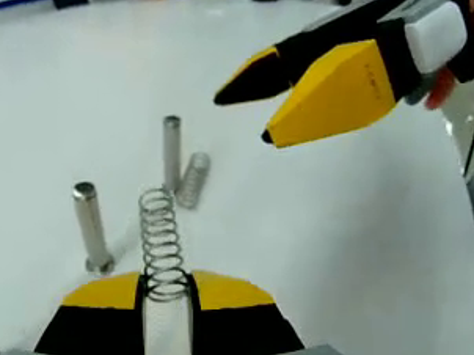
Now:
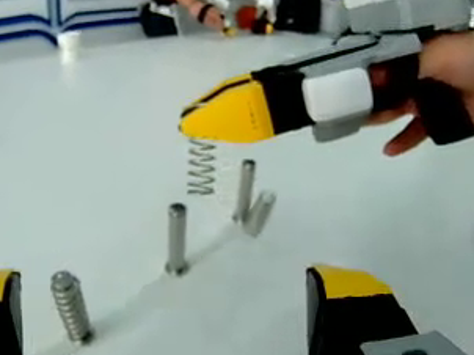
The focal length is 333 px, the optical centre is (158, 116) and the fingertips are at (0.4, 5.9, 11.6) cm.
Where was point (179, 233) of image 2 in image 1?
[94, 219]
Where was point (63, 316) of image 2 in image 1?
out of view
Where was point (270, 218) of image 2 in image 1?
[207, 186]
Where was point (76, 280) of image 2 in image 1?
out of view
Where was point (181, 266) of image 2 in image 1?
[106, 261]
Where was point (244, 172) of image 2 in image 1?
[167, 132]
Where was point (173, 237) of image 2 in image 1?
[87, 226]
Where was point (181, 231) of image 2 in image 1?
[96, 217]
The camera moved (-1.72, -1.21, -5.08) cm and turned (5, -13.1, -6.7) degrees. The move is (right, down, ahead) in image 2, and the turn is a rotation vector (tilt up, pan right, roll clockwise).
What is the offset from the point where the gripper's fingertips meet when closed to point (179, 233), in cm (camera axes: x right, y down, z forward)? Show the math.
In image 1: (94, 219)
Lens distortion: too large to triangulate
Depth ~ 20.7 cm
Right of the camera ~ 1.4 cm
Down from the camera ~ 7.6 cm
From the fingertips = (right, down, depth) - fingertips = (1.4, 7.6, 20.7) - (0.4, 5.9, 11.6) = (1.0, 1.7, 9.1) cm
If I closed now, would that point be between the fingertips? no
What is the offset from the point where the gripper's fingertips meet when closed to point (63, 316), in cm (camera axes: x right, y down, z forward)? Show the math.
In image 1: out of view, so can't triangulate
Depth ~ 15.5 cm
Right of the camera ~ -5.2 cm
Down from the camera ~ 11.1 cm
From the fingertips = (right, down, depth) - fingertips = (-5.2, 11.1, 15.5) - (0.4, 5.9, 11.6) = (-5.6, 5.2, 3.9) cm
If I closed now, would that point be between the fingertips? no
